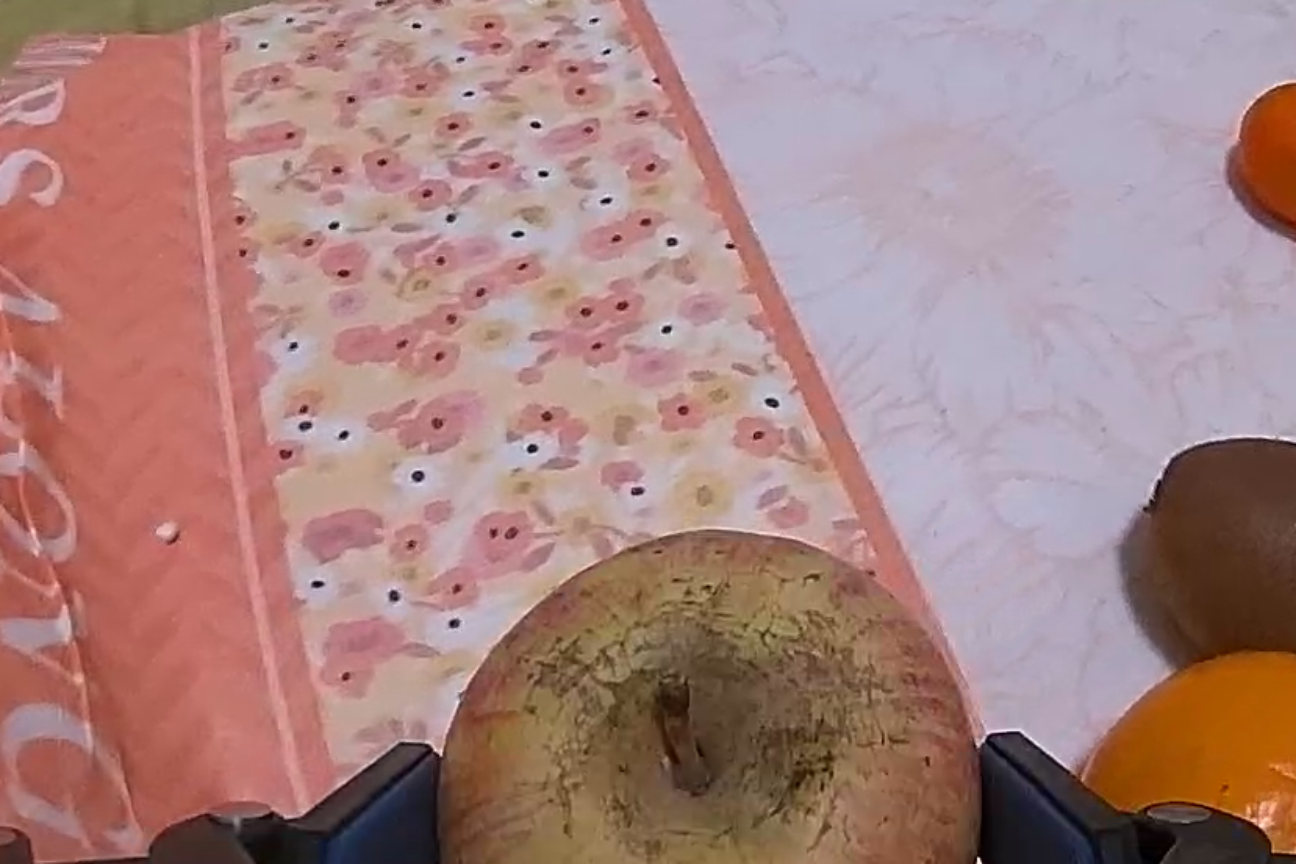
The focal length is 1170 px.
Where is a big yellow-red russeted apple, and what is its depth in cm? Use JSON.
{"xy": [710, 806], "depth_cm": 12.0}
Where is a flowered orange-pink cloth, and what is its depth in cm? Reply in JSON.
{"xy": [452, 291], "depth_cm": 23.1}
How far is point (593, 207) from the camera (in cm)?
24.6
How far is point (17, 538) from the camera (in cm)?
17.0
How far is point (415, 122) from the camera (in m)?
0.255
